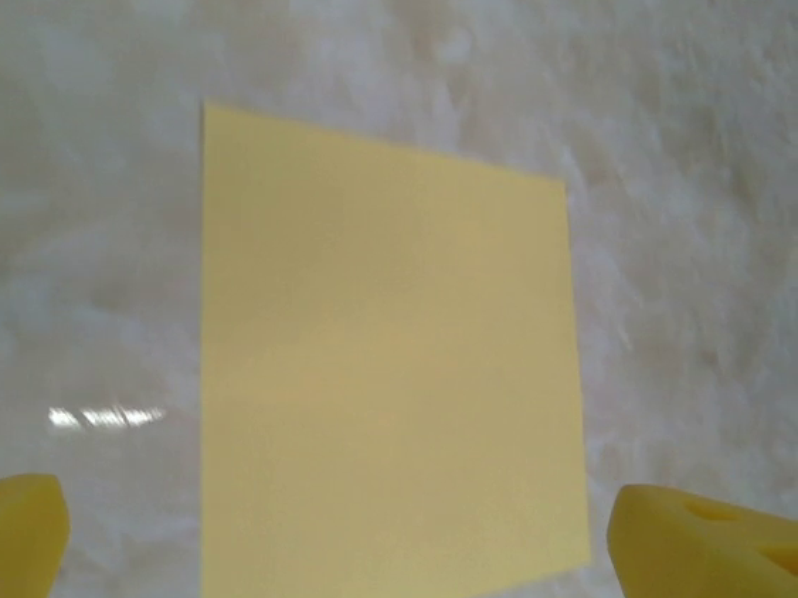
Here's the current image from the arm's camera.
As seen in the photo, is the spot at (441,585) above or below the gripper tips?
The spot at (441,585) appears below the gripper tips in the photo.
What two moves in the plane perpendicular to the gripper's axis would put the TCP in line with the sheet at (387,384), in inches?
You'd move 0.7 in right and 2.1 in down.
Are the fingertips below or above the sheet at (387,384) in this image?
In the image, the fingertips are below the sheet at (387,384).
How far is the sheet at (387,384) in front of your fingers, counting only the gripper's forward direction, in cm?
Still 11.4 cm.
